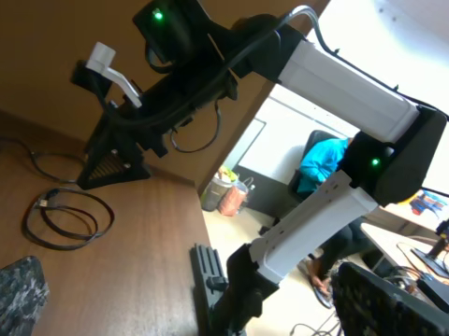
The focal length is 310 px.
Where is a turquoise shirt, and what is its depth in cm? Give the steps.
Pixel: (322, 159)
Opposite edges: (299, 183), (343, 139)
Size in pixels = sqrt((343 - 299)^2 + (183 - 139)^2) = 62 px
Real size: about 49.0 cm
Depth = focal length * real size / size in pixels = 310 * 49.0 / 62 = 245.0 cm
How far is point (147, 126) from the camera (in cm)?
33.1
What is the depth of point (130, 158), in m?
0.319
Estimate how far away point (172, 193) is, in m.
0.910
